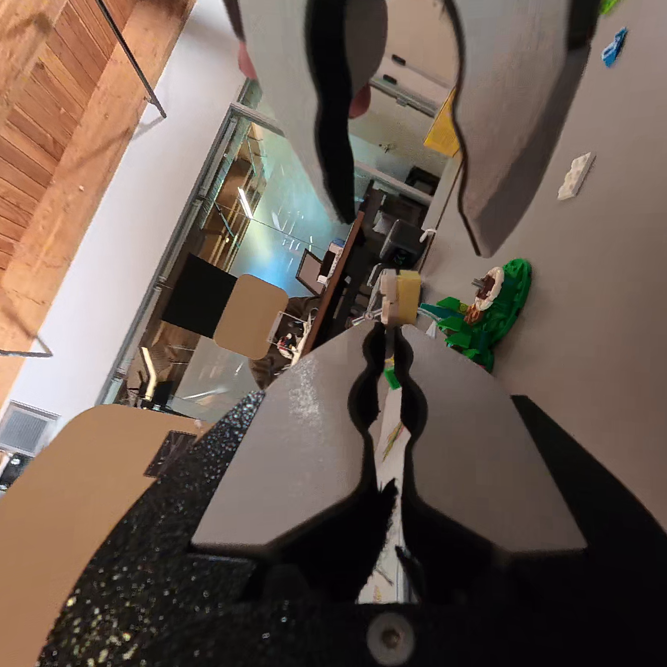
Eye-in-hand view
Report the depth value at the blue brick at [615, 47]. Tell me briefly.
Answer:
Its depth is about 238 millimetres.
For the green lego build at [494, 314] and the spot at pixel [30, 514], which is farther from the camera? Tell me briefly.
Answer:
the spot at pixel [30, 514]
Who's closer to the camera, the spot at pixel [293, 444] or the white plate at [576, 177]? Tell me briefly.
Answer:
The spot at pixel [293, 444].
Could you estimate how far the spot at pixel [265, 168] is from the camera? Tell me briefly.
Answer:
Somewhere near 4294 millimetres.
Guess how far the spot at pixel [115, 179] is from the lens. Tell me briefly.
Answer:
I'd say 4054 millimetres.
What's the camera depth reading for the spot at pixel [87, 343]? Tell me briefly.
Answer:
Roughly 3923 millimetres.
